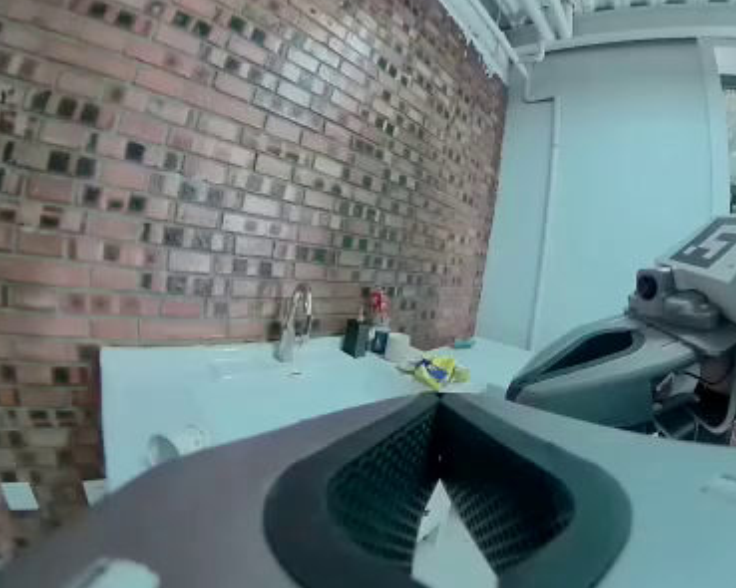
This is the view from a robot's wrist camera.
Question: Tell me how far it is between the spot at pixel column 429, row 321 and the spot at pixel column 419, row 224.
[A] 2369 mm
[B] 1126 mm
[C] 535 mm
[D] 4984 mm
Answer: C

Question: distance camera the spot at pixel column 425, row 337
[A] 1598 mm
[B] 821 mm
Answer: A

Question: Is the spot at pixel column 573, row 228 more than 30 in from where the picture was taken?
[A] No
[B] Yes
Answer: B

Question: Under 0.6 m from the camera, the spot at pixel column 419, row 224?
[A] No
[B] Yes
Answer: A

